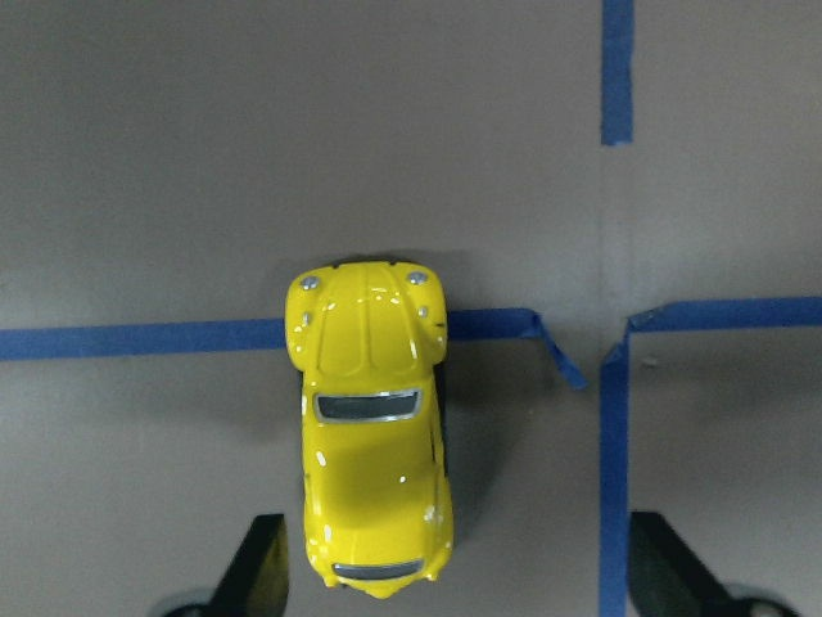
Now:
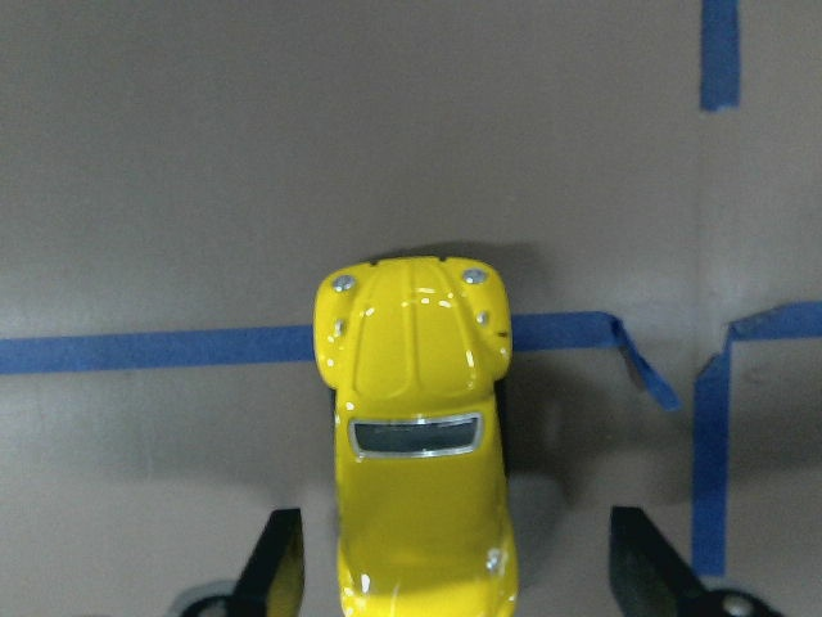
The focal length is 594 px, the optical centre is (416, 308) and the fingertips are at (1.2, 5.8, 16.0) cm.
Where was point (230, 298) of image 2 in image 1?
[213, 295]
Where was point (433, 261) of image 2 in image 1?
[384, 265]
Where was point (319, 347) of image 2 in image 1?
[289, 336]
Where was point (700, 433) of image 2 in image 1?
[605, 408]
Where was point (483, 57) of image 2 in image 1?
[426, 93]
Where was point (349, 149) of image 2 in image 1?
[316, 169]
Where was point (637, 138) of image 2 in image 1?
[551, 166]
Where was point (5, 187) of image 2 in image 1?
[19, 197]
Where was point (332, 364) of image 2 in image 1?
[300, 350]
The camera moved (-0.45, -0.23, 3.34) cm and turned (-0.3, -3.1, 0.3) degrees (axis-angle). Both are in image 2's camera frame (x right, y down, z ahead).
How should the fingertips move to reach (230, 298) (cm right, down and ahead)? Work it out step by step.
Same point in image 1: (213, 295)
Lens distortion: small
With the camera's turn undone = (213, 295) rotated by (0.3, 3.1, -0.3) degrees = (248, 293)
Disparity in x = 248 - 230 = 18 px
Pixels from centre = 248 - 416 = -168 px
Depth = (focal length · move right - pixels from centre · move ahead) / disparity = (594 · (-0.45) - (-168) · 3.34) / 18 = (-267.3 - (-561.12)) / 18 = 293.82 / 18 = 16.3 cm
Right of the camera = (x - centre x) · depth / focal length = (230 - 416) · 16.3 / 594 = -5.1 cm
Down from the camera = (y - centre y) · depth / focal length = (298 - 308) · 16.3 / 594 = -0.3 cm
From the fingertips = (right, down, depth) - fingertips = (-5.1, -0.3, 16.3) - (1.2, 5.8, 16.0) = (-6.3, -6.1, 0.3) cm
Between the fingers? no
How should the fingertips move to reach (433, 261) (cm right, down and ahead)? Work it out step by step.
Same point in image 1: (384, 265)
Lens distortion: small
With the camera's turn undone = (384, 265) rotated by (0.3, 3.1, -0.3) degrees = (416, 262)
Disparity in x = 416 - 433 = -17 px
Pixels from centre = 416 - 416 = 0 px
Depth = (focal length · move right - pixels from centre · move ahead) / disparity = (594 · (-0.45) - 0 · 3.34) / (-17) = (-267.3 - 0) / (-17) = -267.3 / (-17) = 15.7 cm
Right of the camera = (x - centre x) · depth / focal length = (433 - 416) · 15.7 / 594 = 0.4 cm
Down from the camera = (y - centre y) · depth / focal length = (261 - 308) · 15.7 / 594 = -1.2 cm
From the fingertips = (right, down, depth) - fingertips = (0.4, -1.2, 15.7) - (1.2, 5.8, 16.0) = (-0.8, -7.0, -0.3) cm
Between the fingers? no
